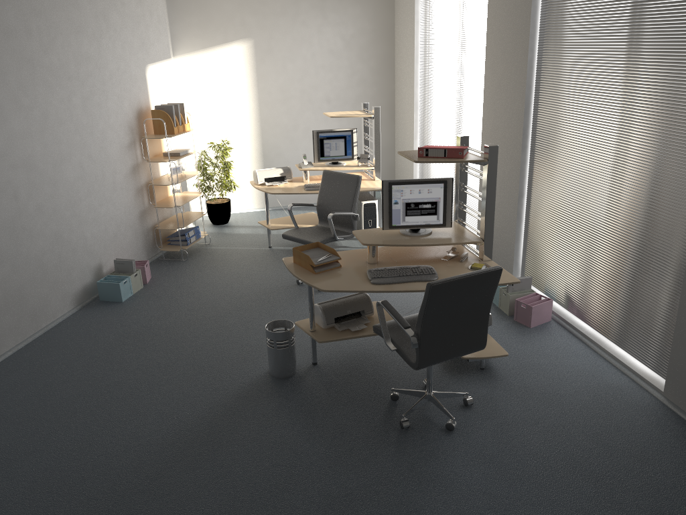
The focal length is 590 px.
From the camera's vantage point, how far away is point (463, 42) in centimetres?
632

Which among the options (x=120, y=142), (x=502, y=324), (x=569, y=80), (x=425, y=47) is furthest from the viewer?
(x=425, y=47)

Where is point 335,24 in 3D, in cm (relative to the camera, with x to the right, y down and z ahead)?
(-9, -314, 800)

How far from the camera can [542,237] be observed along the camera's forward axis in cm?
522

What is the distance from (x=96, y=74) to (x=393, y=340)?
4.01m

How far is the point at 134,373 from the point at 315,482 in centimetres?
184

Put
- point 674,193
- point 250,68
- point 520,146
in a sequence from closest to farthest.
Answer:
point 674,193, point 520,146, point 250,68

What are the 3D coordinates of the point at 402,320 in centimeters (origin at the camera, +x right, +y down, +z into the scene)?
(35, 36, 344)

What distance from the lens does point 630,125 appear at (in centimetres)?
400

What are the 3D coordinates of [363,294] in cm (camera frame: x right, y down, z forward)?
(16, 29, 455)

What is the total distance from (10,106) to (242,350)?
263 centimetres

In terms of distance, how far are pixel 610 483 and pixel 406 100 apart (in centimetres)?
595

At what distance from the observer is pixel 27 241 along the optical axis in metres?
4.89

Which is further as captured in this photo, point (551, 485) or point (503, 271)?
point (503, 271)

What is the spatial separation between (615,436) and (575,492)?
1.97ft

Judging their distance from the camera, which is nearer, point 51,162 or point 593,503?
point 593,503

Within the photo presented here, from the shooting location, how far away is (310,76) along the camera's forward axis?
815cm

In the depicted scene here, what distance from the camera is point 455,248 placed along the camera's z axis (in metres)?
4.42

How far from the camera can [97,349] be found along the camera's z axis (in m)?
4.78

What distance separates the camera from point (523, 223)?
218 inches

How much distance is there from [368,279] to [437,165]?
3.74 metres

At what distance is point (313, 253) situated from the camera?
437 cm

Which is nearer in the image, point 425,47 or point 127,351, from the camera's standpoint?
point 127,351
